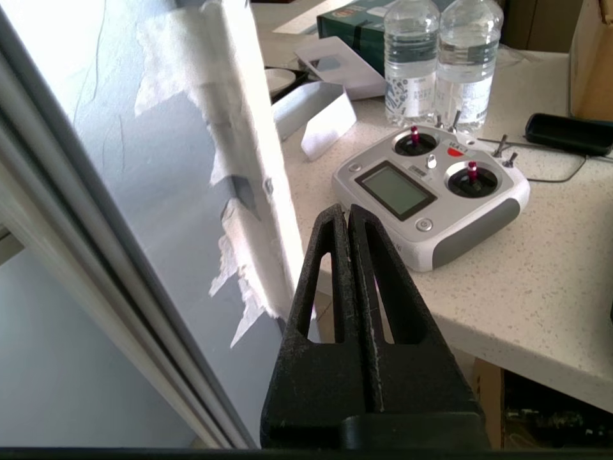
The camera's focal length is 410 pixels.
(1) Could you work out the distance between the spot at <396, 144> and the spot at <115, 435>?
1. 0.851 metres
2. 1.657 metres
3. 3.228 metres
Solution: 1.
(2) Which object lies further away from the lens, the spot at <452, 206> or the spot at <115, 435>?
1. the spot at <115, 435>
2. the spot at <452, 206>
Solution: 1.
(3) How far away from the viewer does the spot at <453, 180> sit?
1. 1.665 metres
2. 0.831 metres
3. 0.414 metres
Solution: 3.
(4) Measure how far the spot at <76, 383> and the spot at <453, 180> are from each other.
1. 0.355 metres
2. 0.756 metres
Solution: 2.
(5) How far is the spot at <0, 376> located from the spot at <592, 312>?
1. 1.132 metres
2. 0.802 metres
Solution: 2.
(6) Check the photo: how much farther is the spot at <396, 144> than the spot at <592, 312>?
1. 0.028 metres
2. 0.062 metres
3. 0.293 metres
4. 0.135 metres
Solution: 4.
(7) What depth would a depth sensor at the camera report for the spot at <76, 383>?
1. 0.363 metres
2. 0.769 metres
3. 0.171 metres
4. 1.630 metres
Solution: 2.
